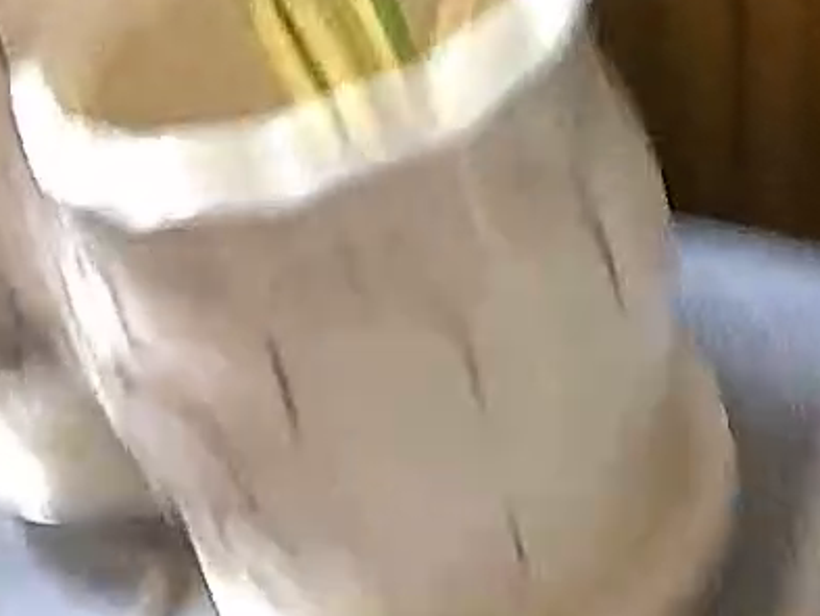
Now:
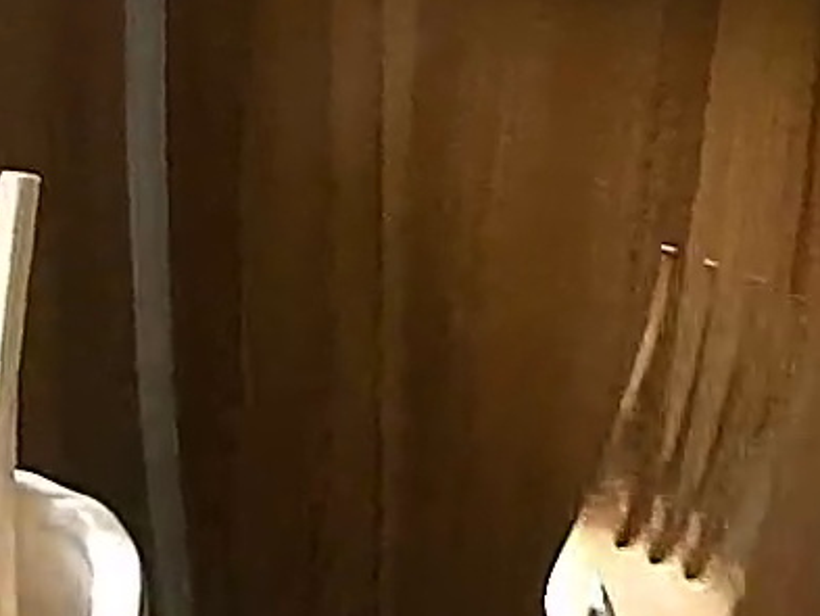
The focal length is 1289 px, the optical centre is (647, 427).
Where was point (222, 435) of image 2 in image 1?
out of view
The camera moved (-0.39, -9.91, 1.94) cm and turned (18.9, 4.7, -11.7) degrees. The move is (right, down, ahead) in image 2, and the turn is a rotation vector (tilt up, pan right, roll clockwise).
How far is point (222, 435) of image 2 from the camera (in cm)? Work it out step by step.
Same point in image 1: out of view, so can't triangulate
Depth ≈ 50.8 cm
